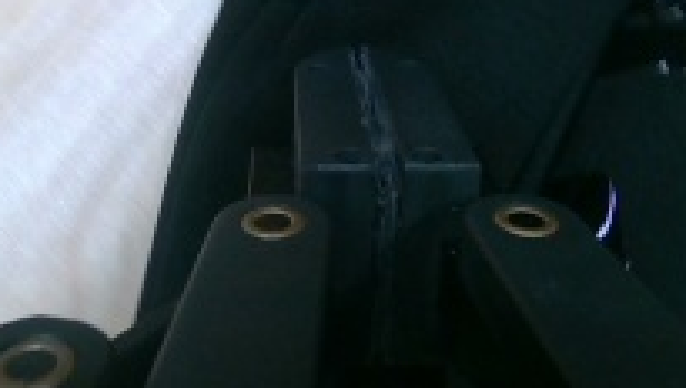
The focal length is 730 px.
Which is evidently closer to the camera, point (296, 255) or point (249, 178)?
point (296, 255)

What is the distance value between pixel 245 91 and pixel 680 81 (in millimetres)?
66

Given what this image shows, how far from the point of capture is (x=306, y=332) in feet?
0.20

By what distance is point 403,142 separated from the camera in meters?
0.09

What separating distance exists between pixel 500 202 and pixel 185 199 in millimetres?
44

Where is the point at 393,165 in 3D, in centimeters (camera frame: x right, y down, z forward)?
(0.6, -0.4, 8.7)

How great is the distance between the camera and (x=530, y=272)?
71mm

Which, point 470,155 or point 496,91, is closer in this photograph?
point 470,155

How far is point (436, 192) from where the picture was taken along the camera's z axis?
0.285 ft

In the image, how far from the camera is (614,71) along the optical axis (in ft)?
0.37

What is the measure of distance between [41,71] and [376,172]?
0.209 feet

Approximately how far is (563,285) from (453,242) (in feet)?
0.06

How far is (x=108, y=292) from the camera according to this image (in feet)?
0.36

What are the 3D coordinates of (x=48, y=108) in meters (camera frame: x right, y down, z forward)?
(-0.048, -0.014, 0.115)

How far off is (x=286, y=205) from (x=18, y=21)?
67 millimetres

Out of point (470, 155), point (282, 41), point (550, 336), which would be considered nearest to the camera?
point (550, 336)

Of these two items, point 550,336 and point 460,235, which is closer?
point 550,336

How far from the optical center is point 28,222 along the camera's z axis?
11.2 cm

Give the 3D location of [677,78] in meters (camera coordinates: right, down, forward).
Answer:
(0.051, -0.018, 0.112)

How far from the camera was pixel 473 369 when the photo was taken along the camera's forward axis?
80 millimetres

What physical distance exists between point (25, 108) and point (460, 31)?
72mm

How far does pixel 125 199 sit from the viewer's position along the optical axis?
11.3cm

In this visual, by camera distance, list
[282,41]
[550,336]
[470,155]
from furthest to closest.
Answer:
[282,41], [470,155], [550,336]
